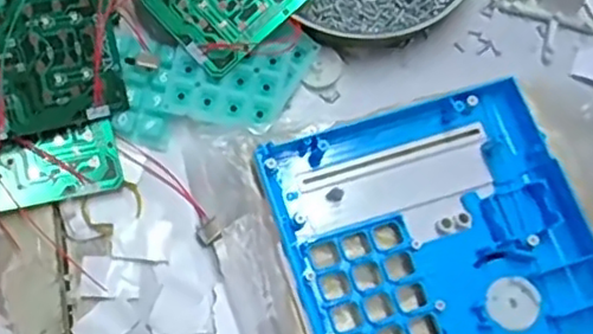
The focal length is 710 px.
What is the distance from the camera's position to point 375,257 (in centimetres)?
33.3

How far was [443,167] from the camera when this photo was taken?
0.354 meters

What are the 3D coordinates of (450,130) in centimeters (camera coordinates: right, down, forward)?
(7.4, -1.8, 35.9)

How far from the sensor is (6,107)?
12.65 inches

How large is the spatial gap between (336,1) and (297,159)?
3.83 inches

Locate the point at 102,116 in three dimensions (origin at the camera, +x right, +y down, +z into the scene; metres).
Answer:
(-0.100, -0.026, 0.354)

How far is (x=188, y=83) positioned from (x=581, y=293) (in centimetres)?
20.8

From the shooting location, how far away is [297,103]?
385 millimetres

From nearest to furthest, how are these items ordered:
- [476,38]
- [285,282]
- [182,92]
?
[285,282] < [182,92] < [476,38]

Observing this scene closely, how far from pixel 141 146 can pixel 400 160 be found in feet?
0.432

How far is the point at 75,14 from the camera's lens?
0.343 metres

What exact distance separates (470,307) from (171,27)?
200mm

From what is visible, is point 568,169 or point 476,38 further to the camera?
point 476,38

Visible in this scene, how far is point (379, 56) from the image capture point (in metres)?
0.398

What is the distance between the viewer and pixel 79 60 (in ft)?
1.132

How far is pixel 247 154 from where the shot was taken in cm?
33.7

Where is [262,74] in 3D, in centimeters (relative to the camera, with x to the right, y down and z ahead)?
(-1.8, -4.9, 36.8)

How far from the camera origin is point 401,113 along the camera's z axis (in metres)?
0.353

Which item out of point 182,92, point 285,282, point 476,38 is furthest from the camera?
point 476,38

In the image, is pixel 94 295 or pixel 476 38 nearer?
pixel 94 295

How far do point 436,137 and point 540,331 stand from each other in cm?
9.7

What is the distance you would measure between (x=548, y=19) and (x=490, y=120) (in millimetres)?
93

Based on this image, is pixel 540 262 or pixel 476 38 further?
pixel 476 38
